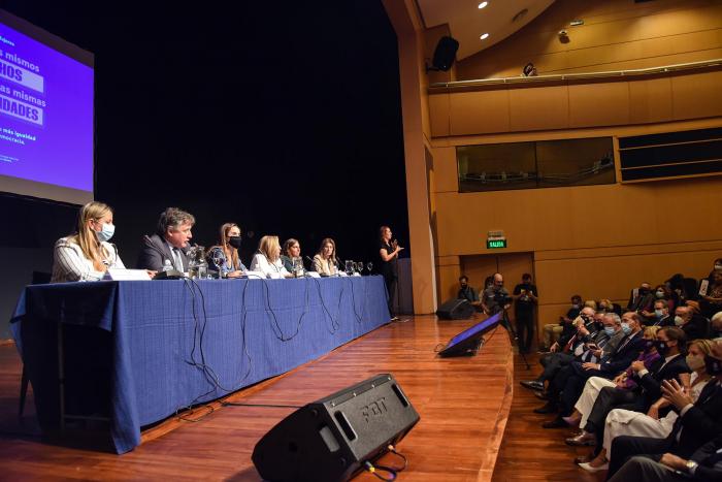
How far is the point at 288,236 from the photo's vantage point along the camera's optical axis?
8.38 m

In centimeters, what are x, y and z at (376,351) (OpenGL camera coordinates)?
(13, -87, -413)

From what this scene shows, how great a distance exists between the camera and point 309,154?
823 centimetres

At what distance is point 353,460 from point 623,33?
10.7 metres

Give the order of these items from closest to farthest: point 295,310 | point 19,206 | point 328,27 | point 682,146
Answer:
point 295,310 → point 19,206 → point 328,27 → point 682,146

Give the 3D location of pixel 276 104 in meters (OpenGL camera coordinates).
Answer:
(-1.25, 2.03, -7.83)

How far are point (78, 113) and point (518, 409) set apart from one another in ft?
18.2

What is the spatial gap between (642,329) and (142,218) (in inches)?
226

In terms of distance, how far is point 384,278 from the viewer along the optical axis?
22.3 feet

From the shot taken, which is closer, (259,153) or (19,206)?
(19,206)

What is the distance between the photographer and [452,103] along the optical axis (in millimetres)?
9203

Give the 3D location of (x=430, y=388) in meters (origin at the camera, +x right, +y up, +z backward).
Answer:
(0.37, -0.78, -2.77)

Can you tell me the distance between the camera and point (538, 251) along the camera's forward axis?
30.2 ft

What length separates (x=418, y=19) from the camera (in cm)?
814

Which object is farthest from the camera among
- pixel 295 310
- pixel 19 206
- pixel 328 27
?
pixel 328 27

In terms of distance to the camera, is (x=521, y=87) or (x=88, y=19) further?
(x=521, y=87)

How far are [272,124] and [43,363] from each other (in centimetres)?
604

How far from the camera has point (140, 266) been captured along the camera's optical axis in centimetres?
310

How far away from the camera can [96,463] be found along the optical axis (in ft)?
6.24

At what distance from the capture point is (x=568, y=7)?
399 inches

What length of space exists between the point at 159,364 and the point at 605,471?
2.65 meters

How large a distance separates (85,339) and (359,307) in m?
3.32
